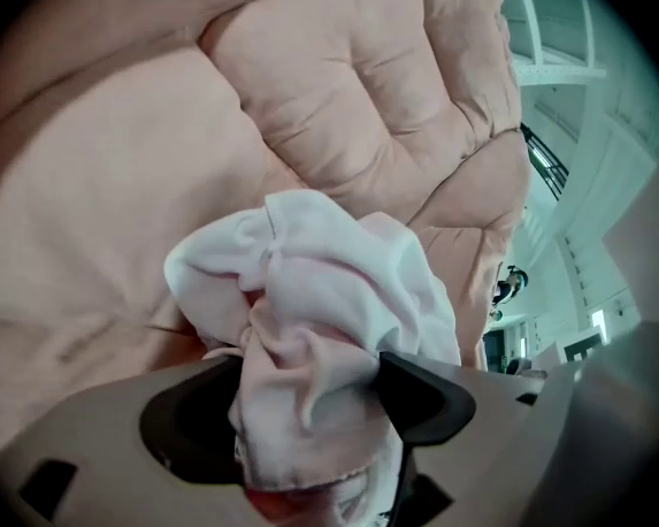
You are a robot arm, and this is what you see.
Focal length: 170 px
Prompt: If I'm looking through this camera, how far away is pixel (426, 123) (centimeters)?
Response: 19.7 centimeters

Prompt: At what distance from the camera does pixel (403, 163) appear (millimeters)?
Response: 221 millimeters

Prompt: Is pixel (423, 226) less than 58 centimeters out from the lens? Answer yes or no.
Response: yes

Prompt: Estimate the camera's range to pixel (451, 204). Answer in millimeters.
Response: 258 millimeters

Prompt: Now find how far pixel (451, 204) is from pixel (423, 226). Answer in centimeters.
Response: 6.3 centimeters

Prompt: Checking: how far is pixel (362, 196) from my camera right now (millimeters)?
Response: 224 millimeters

